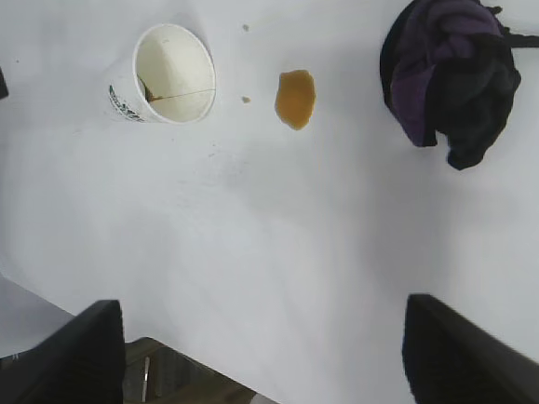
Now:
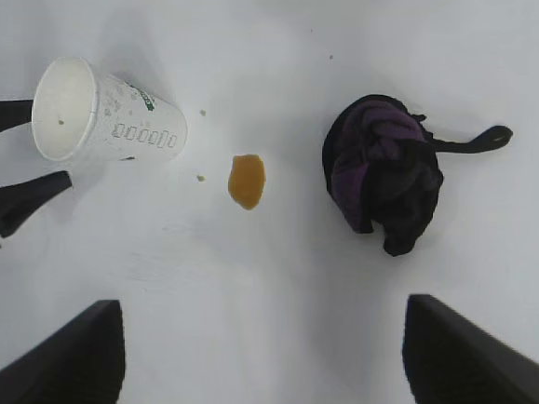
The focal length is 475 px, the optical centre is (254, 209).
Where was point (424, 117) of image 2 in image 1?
[500, 9]
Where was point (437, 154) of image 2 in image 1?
[513, 51]
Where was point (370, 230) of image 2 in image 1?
[434, 142]
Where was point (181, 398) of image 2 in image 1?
[235, 320]
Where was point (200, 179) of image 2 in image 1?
[245, 100]
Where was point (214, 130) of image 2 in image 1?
[258, 46]
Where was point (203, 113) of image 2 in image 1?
[246, 28]
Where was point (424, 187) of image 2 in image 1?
[498, 90]
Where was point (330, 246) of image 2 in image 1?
[386, 164]
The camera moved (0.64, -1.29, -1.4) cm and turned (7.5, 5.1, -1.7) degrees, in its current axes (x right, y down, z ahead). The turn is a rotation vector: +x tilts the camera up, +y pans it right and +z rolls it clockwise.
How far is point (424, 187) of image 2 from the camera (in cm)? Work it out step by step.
Same point in image 1: (498, 90)
Lens distortion: small
Corrected for the turn = (498, 90) rotated by (-7.5, -5.1, 1.7) degrees = (444, 164)
Shift in y = 164 - 187 = -23 px
Pixels from centre = 164 - 209 = -45 px
Depth = (focal length * move down - pixels from centre * move ahead) / shift = (475 * (-1.29) - (-45) * (-1.4)) / (-23) = (-612.75 - 63) / (-23) = -675.75 / (-23) = 29.4 cm
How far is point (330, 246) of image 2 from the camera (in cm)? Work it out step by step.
Same point in image 1: (386, 164)
Lens distortion: small
Corrected for the turn = (386, 164) rotated by (-7.5, -5.1, 1.7) degrees = (341, 230)
Shift in y = 230 - 246 = -16 px
Pixels from centre = 230 - 209 = 21 px
Depth = (focal length * move down - pixels from centre * move ahead) / shift = (475 * (-1.29) - 21 * (-1.4)) / (-16) = (-612.75 - (-29.4)) / (-16) = -583.35 / (-16) = 36.5 cm
